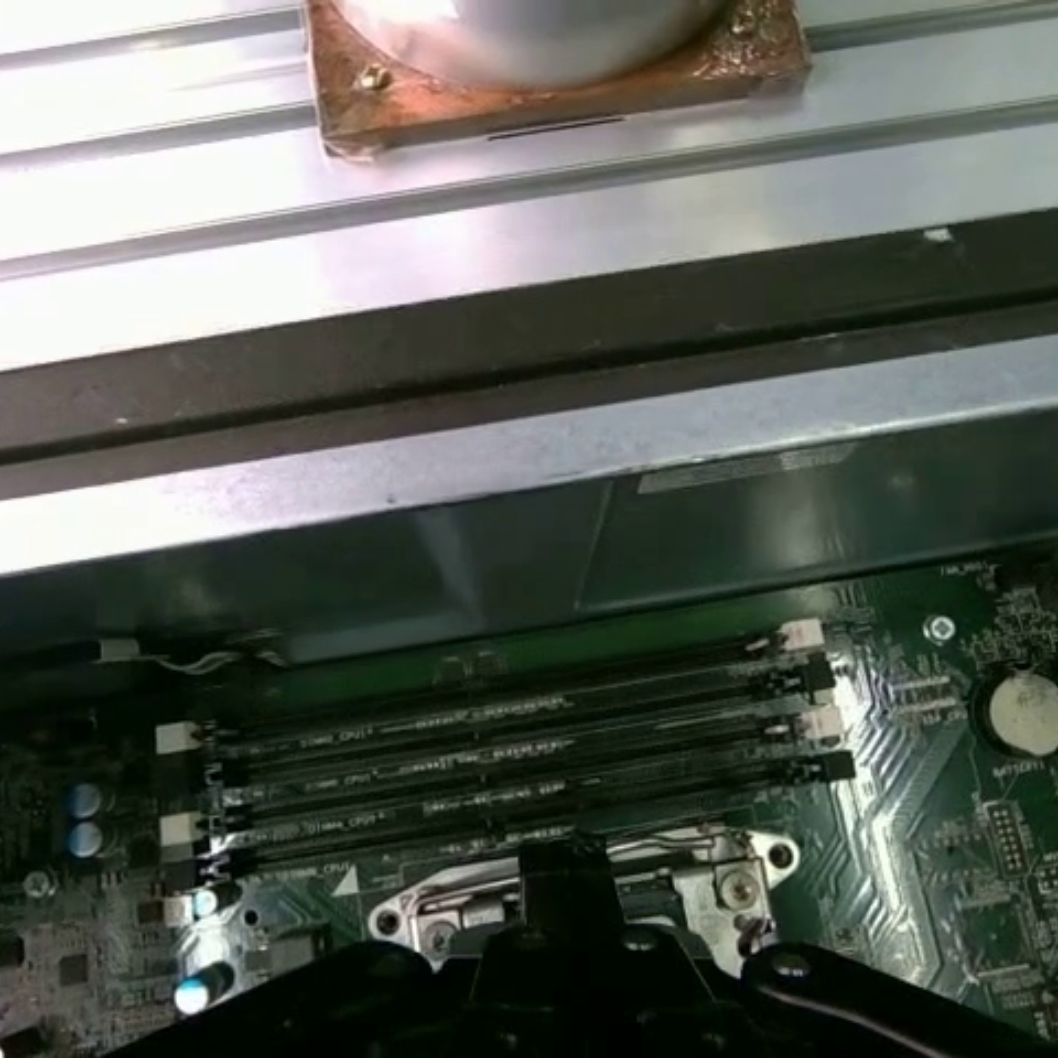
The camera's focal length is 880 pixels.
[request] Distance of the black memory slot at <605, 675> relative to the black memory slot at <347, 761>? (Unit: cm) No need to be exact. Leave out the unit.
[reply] 7
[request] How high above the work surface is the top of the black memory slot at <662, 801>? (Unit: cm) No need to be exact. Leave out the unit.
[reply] 3
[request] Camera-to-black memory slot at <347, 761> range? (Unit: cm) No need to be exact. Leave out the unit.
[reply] 21
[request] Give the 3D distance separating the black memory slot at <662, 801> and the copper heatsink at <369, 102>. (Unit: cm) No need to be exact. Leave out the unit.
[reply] 23
